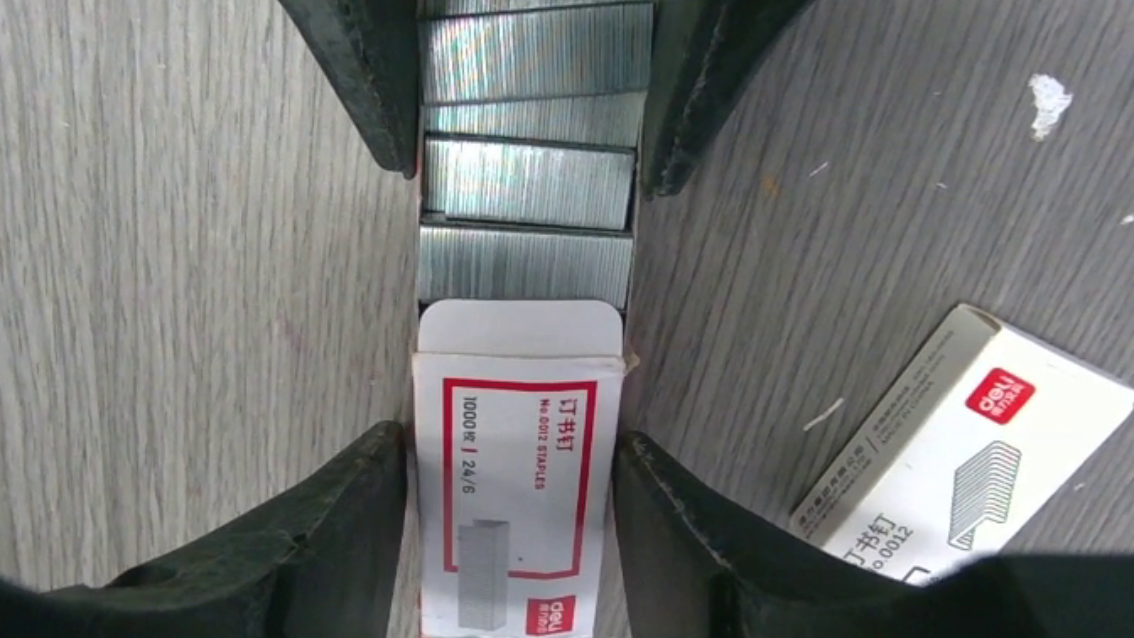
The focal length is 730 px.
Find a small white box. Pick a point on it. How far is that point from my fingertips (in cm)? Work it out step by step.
Where the fingertips would meet: at (506, 447), depth ≈ 14.9 cm
Small white box: at (999, 412), depth ≈ 12.4 cm
Forward = object depth − fingertip depth = 12.4 − 14.9 = -2.5 cm
Right of the fingertips ≈ 8.5 cm
Down from the fingertips ≈ -0.9 cm
Distance = √(forward² + right² + down²) = √((-2.5)² + 8.5² + (-0.9)²) = 8.9 cm
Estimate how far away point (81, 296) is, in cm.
14.2
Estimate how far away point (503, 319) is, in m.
0.122
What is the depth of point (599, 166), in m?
0.114
